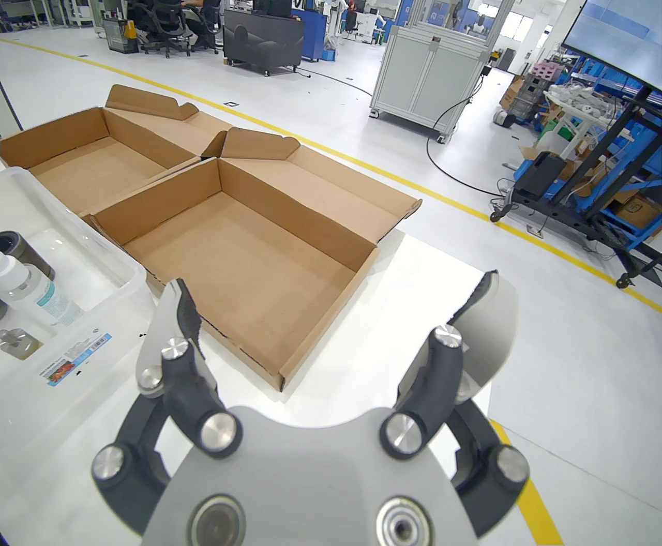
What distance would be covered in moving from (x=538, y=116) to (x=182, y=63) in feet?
18.63

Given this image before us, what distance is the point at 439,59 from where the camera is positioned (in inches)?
89.59

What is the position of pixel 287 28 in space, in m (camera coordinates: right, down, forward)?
(-0.472, -3.201, 3.198)

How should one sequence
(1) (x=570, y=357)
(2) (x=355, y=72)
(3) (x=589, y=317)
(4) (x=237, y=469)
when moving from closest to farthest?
(4) (x=237, y=469) → (1) (x=570, y=357) → (3) (x=589, y=317) → (2) (x=355, y=72)

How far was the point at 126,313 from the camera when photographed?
0.23 metres

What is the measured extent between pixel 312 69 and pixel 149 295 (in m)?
5.09

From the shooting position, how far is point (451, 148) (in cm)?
260.3

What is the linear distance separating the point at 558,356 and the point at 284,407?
1.48 meters

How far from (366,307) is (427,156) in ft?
8.00

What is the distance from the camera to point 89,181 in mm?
443

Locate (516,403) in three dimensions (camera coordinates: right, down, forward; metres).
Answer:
(0.785, 0.565, 0.937)

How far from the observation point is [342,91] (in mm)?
3430

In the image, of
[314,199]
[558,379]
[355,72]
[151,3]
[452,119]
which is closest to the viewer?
[314,199]

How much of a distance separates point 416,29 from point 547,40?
15.701ft

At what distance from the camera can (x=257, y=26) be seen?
9.700 feet

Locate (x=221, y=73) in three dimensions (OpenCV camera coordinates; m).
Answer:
(-1.321, -2.491, 3.121)

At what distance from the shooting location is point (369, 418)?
6.1 cm

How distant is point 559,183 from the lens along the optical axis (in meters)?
1.89

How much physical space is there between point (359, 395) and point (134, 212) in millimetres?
401

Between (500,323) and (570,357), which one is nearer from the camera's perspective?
(500,323)

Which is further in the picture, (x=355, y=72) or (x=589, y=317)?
(x=355, y=72)

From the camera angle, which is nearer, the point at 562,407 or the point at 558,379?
the point at 562,407

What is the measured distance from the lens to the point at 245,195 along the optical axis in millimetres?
449
